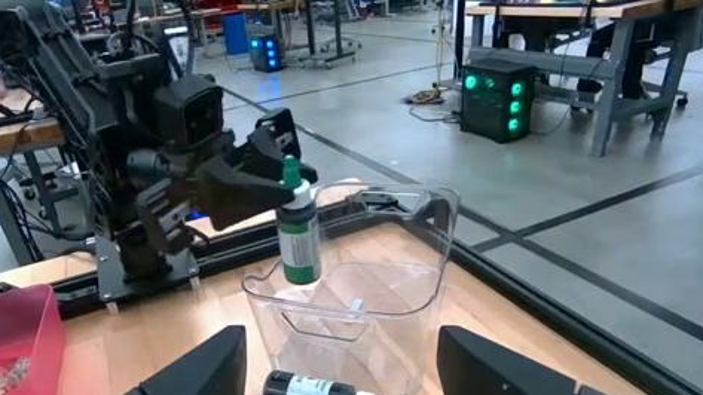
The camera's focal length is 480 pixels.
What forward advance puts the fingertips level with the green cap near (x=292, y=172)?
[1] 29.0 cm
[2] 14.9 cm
1
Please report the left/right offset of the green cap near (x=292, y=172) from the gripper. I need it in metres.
Left by 0.020 m
